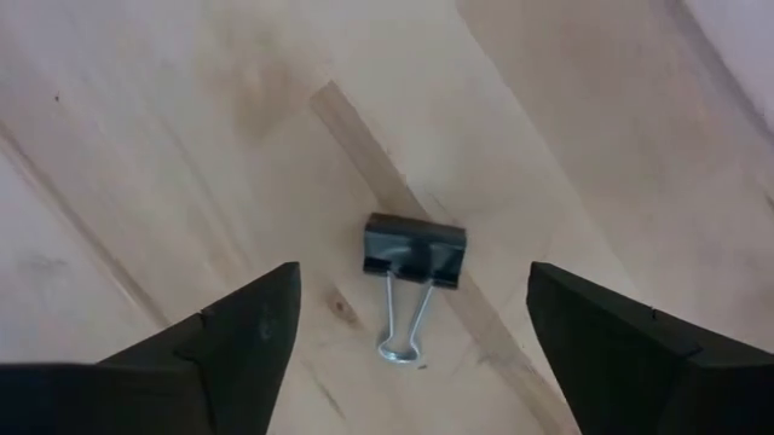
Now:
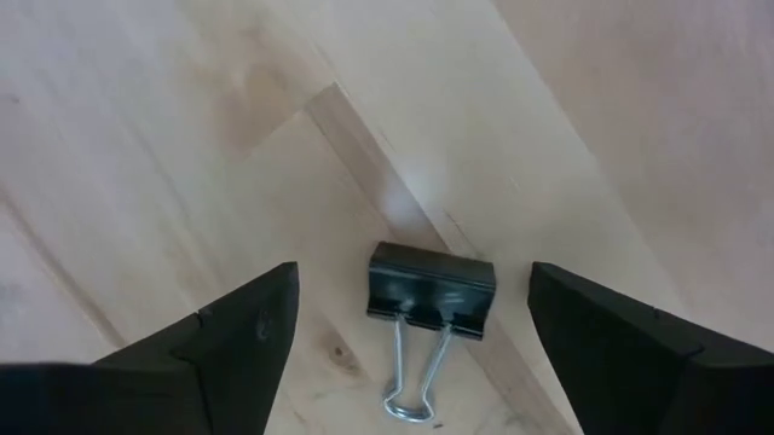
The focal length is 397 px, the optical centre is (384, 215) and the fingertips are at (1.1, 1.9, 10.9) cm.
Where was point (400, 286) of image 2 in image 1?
[390, 249]
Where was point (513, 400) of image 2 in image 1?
[484, 343]
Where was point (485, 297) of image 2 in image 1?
[458, 254]
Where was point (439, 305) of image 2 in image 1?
[422, 262]
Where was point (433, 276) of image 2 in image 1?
[418, 240]
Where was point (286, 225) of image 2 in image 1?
[294, 202]
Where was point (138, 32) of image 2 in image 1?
[166, 35]
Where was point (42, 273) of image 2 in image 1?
[84, 252]
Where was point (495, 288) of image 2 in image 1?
[466, 247]
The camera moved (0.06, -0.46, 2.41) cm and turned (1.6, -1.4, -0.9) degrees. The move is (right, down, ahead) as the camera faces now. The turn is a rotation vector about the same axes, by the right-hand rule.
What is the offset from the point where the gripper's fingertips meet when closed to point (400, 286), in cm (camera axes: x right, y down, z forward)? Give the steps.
Match in image 1: (390, 249)
Lens distortion: small
Without the rotation = (390, 249) rotated by (-1.6, 1.4, 0.9) degrees = (399, 260)
Disparity in y = 260 - 286 = -26 px
Pixels from centre = 260 - 215 = 45 px
Depth = (focal length · move down - pixels from centre · move ahead) / disparity = (397 · (-0.46) - 45 · 2.41) / (-26) = (-182.62 - 108.45) / (-26) = -291.07 / (-26) = 11.2 cm
Right of the camera = (x - centre x) · depth / focal length = (400 - 384) · 11.2 / 397 = 0.5 cm
Down from the camera = (y - centre y) · depth / focal length = (286 - 215) · 11.2 / 397 = 2.0 cm
From the fingertips = (right, down, depth) - fingertips = (0.5, 2.0, 11.2) - (1.1, 1.9, 10.9) = (-0.6, 0.1, 0.3) cm
Between the fingers? yes
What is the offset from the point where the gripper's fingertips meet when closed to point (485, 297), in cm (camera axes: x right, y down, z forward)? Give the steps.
Match in image 1: (458, 254)
Lens distortion: small
Without the rotation = (458, 254) rotated by (-1.6, 1.4, 0.9) degrees = (468, 267)
Disparity in y = 267 - 297 = -30 px
Pixels from centre = 267 - 215 = 52 px
Depth = (focal length · move down - pixels from centre · move ahead) / disparity = (397 · (-0.46) - 52 · 2.41) / (-30) = (-182.62 - 125.32) / (-30) = -307.94 / (-30) = 10.3 cm
Right of the camera = (x - centre x) · depth / focal length = (485 - 384) · 10.3 / 397 = 2.6 cm
Down from the camera = (y - centre y) · depth / focal length = (297 - 215) · 10.3 / 397 = 2.1 cm
From the fingertips = (right, down, depth) - fingertips = (2.6, 2.1, 10.3) - (1.1, 1.9, 10.9) = (1.5, 0.2, -0.6) cm
Between the fingers? yes
